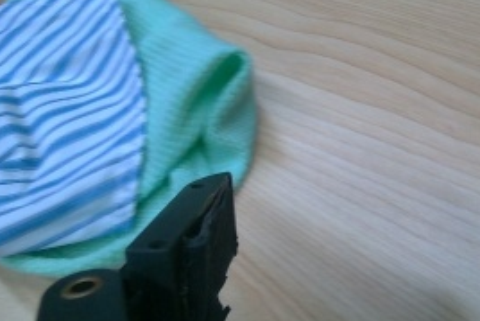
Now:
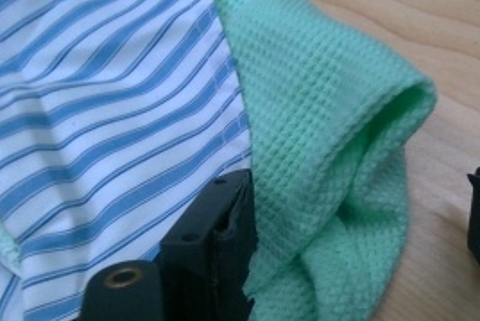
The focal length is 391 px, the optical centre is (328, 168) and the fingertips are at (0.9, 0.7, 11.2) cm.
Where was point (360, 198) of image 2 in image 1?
[212, 135]
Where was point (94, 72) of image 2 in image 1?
[55, 77]
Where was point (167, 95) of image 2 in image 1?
[99, 86]
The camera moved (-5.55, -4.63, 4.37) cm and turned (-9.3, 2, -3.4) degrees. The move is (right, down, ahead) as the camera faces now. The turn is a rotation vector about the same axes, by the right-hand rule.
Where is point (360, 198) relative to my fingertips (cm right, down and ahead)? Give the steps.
Match in image 1: (212, 135)
Lens distortion: small
Without the rotation = (212, 135) rotated by (9.3, -2, 3.4) degrees = (198, 61)
Shift in x = 198 - 360 = -162 px
Pixels from centre = 198 - 328 = -130 px
Depth = (focal length * move right - pixels from centre * move ahead) / shift = (391 * (-5.55) - (-130) * 4.37) / (-162) = (-2170.05 - (-568.1)) / (-162) = -1601.95 / (-162) = 9.9 cm
Right of the camera = (x - centre x) * depth / focal length = (360 - 328) * 9.9 / 391 = 0.8 cm
Down from the camera = (y - centre y) * depth / focal length = (198 - 168) * 9.9 / 391 = 0.8 cm
From the fingertips = (right, down, depth) - fingertips = (0.8, 0.8, 9.9) - (0.9, 0.7, 11.2) = (-0.1, 0.1, -1.3) cm
Would closing now pinch that exact spot? yes
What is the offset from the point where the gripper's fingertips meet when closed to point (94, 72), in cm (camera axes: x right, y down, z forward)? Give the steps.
Match in image 1: (55, 77)
Lens distortion: small
Without the rotation = (55, 77) rotated by (9.3, -2, 3.4) degrees = (26, -15)
Shift in y = -15 - 72 = -87 px
Pixels from centre = -15 - 168 = -183 px
Depth = (focal length * move down - pixels from centre * move ahead) / shift = (391 * (-4.63) - (-183) * 4.37) / (-87) = (-1810.33 - (-799.71)) / (-87) = -1010.62 / (-87) = 11.6 cm
Right of the camera = (x - centre x) * depth / focal length = (94 - 328) * 11.6 / 391 = -6.9 cm
Down from the camera = (y - centre y) * depth / focal length = (72 - 168) * 11.6 / 391 = -2.8 cm
From the fingertips = (right, down, depth) - fingertips = (-6.9, -2.8, 11.6) - (0.9, 0.7, 11.2) = (-7.8, -3.5, 0.4) cm
Would closing now pinch that exact spot? no
